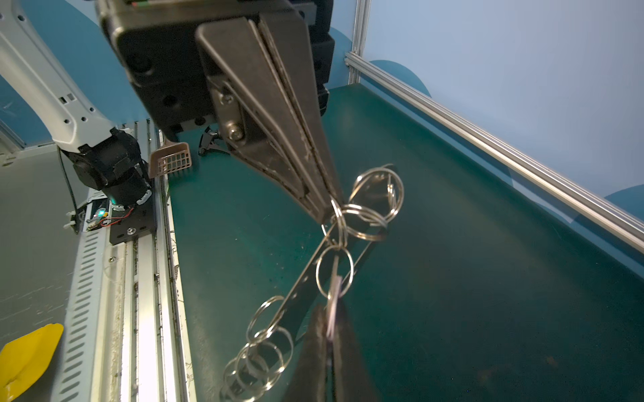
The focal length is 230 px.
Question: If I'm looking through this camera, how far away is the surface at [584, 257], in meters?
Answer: I'd estimate 0.423 meters.

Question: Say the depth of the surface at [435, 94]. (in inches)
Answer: Approximately 26.3 inches.

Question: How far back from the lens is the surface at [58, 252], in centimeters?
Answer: 39.1 centimeters or so.

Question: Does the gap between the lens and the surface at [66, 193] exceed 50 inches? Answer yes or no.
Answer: no

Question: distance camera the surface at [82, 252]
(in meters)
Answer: Its depth is about 0.393 meters.

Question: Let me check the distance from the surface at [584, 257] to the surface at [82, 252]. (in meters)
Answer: That's roughly 0.910 meters.

